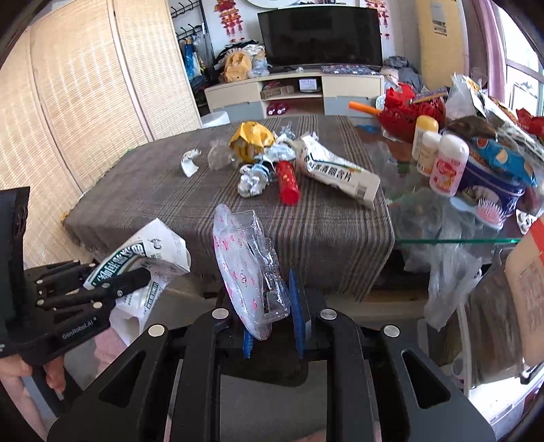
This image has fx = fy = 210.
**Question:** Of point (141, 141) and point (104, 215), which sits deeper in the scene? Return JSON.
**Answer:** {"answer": "point (141, 141)"}

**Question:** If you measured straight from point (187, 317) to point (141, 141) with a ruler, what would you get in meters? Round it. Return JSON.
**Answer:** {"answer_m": 0.89}

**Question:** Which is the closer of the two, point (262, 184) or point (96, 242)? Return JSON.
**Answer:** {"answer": "point (262, 184)"}

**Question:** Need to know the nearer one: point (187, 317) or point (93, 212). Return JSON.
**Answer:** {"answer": "point (93, 212)"}

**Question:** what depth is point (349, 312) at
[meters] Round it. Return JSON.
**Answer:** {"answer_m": 0.50}

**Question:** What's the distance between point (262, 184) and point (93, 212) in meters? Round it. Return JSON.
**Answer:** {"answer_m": 0.52}

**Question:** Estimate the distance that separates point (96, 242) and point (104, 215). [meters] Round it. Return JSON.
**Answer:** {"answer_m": 0.14}

